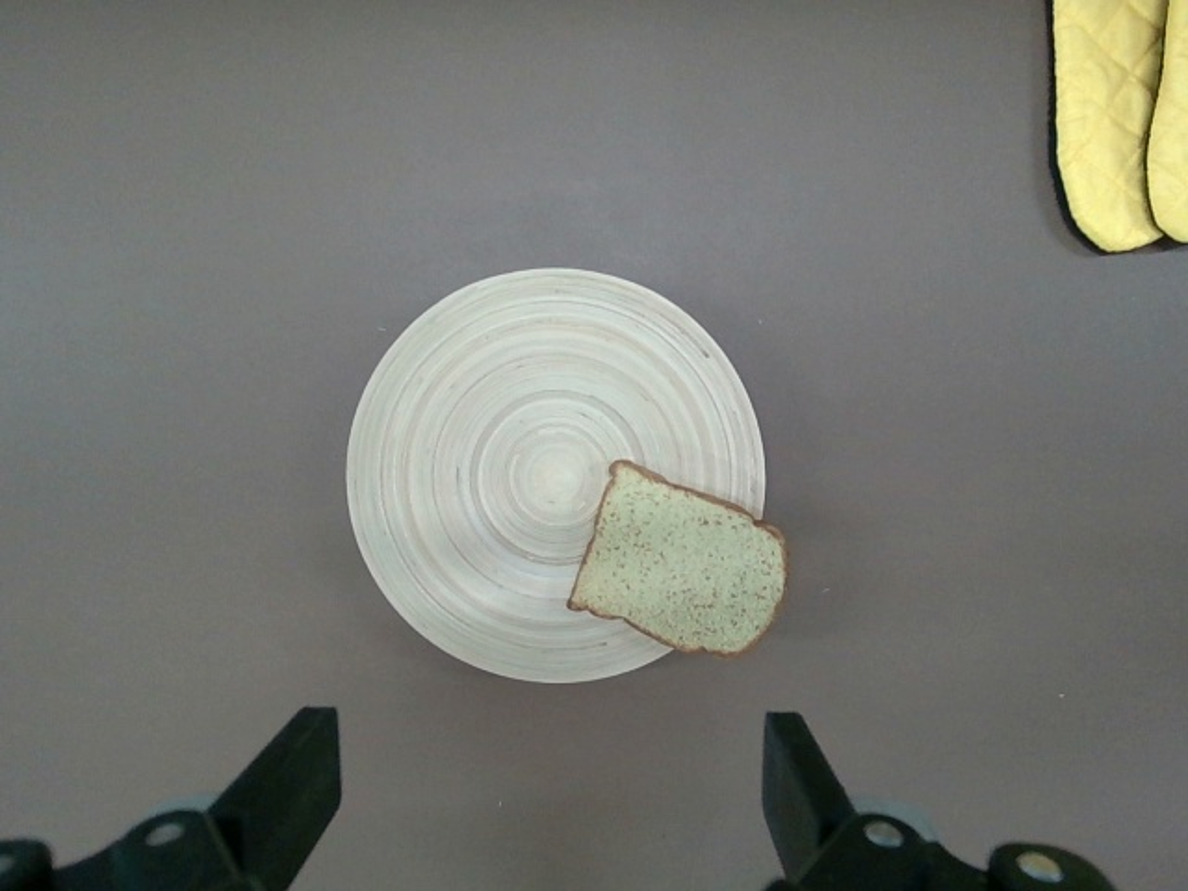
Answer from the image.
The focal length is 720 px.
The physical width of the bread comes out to 13.8 cm.
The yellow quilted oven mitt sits 49.8 cm from the camera.
